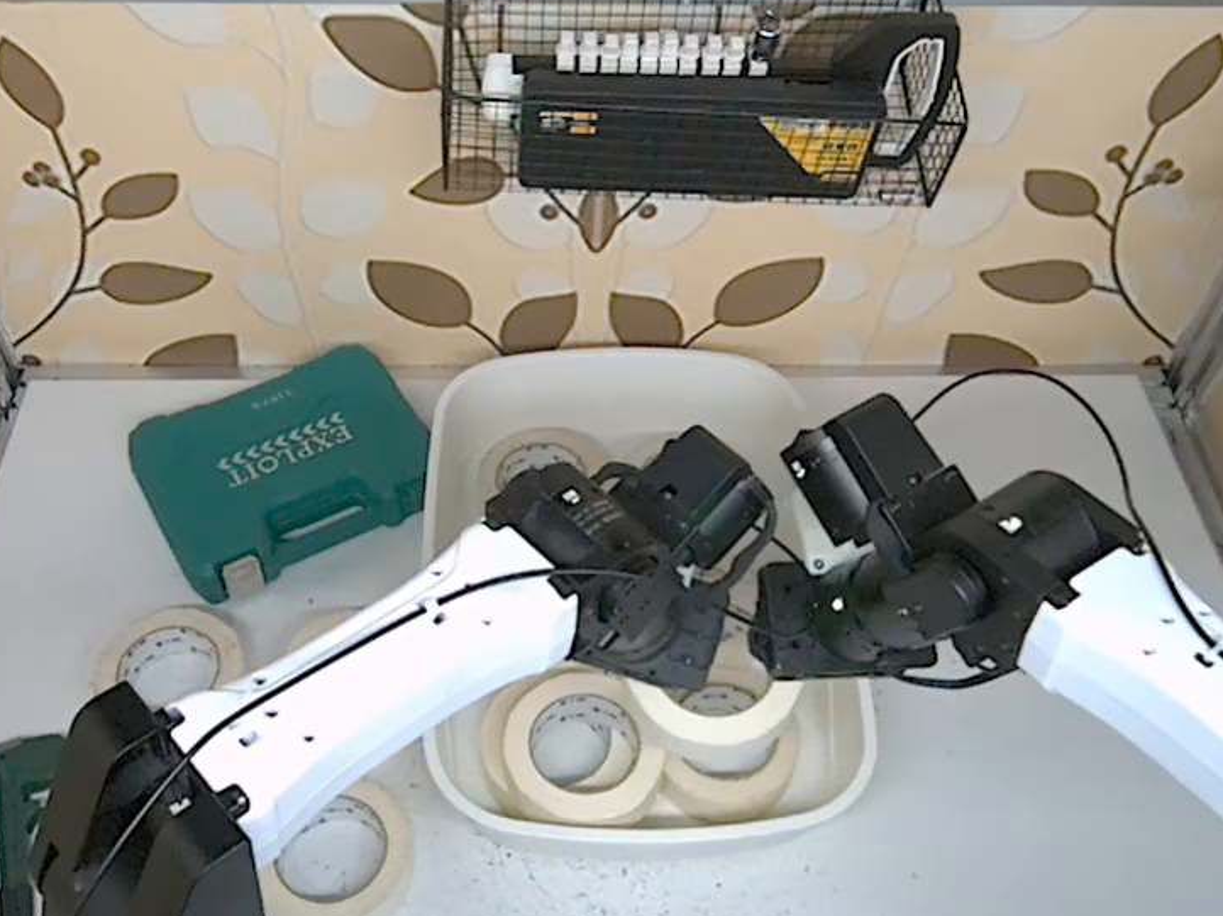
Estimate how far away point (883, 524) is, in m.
0.605
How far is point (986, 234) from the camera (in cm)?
114.2
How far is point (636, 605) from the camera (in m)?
0.576
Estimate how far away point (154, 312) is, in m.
1.208
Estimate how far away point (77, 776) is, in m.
0.494
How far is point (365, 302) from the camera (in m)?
1.203
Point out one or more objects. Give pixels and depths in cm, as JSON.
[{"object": "green tool case", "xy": [248, 480], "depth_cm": 108.5}]
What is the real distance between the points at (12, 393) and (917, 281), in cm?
89.9
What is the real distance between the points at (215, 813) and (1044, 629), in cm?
34.8
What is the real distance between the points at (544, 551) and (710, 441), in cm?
13.3
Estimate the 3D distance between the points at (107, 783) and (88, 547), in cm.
67.6
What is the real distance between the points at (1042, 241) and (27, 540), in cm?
96.1
